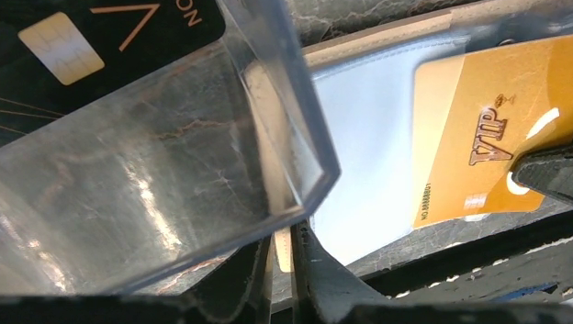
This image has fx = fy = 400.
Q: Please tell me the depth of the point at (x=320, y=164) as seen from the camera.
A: Depth: 13.3 cm.
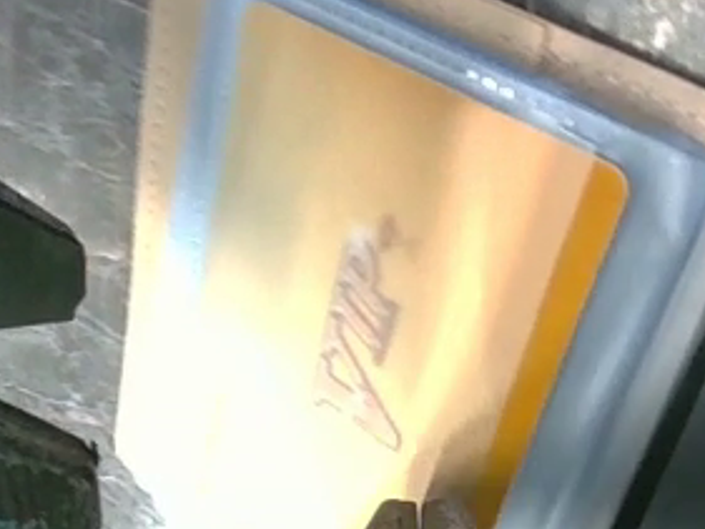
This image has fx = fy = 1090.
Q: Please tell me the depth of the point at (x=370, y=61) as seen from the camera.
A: Depth: 13.9 cm.
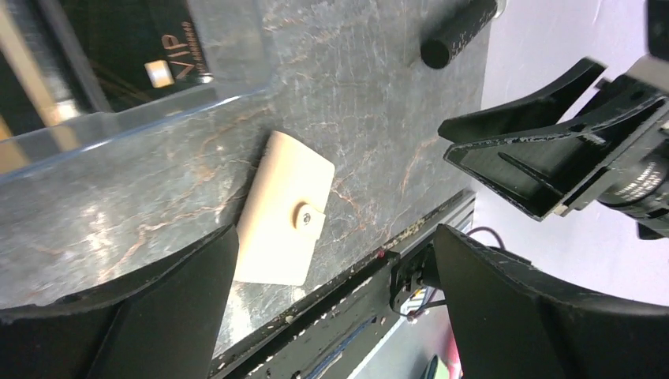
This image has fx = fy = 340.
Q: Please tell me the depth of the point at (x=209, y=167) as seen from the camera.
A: Depth: 21.2 cm.
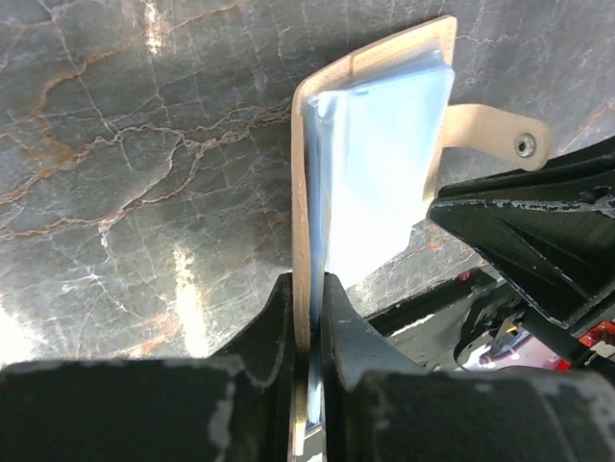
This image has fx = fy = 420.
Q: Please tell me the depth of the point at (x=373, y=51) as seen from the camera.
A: Depth: 15.2 cm.
